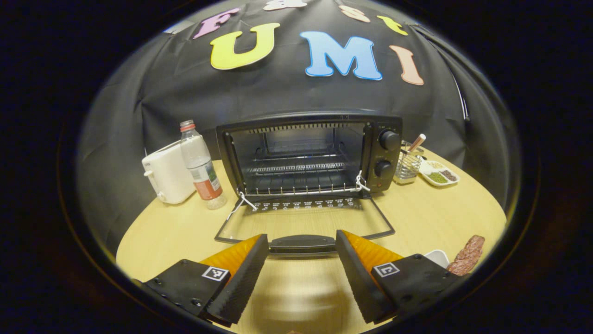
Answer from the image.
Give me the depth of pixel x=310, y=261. 18.8 cm
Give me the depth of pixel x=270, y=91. 50.4 cm
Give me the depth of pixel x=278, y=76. 47.4 cm
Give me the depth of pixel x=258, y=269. 9.6 cm
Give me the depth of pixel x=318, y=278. 15.6 cm
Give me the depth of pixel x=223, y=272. 6.2 cm
